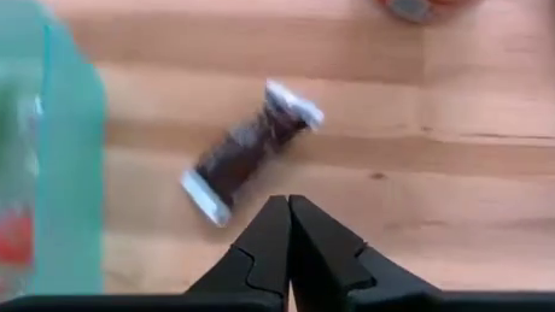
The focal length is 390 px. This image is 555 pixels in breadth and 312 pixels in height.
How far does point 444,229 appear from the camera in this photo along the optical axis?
203 millimetres

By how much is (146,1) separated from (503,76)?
0.19 m

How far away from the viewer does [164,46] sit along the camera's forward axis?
20.5cm

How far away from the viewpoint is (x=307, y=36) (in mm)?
207

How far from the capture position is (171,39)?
20.5 centimetres

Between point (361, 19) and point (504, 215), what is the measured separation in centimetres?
12.4

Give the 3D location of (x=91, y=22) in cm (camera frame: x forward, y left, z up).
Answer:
(20.5, 10.2, 7.3)

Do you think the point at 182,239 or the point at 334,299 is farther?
the point at 182,239

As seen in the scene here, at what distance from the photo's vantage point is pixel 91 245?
0.643 feet

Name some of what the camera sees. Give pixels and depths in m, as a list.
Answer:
- light green basket [68,146]: 0.193 m
- counter [440,170]: 0.204 m
- dark brown mini bar [250,152]: 0.195 m

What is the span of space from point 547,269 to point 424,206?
67mm

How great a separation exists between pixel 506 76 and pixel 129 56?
0.651 ft

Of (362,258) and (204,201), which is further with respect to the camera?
(204,201)

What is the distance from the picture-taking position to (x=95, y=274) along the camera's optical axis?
0.643 feet

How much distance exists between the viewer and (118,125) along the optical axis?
0.20 metres

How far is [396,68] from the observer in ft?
0.68

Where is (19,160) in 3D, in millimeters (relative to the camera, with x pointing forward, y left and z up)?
(188, 129, -2)

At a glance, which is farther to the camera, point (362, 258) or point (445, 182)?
point (445, 182)
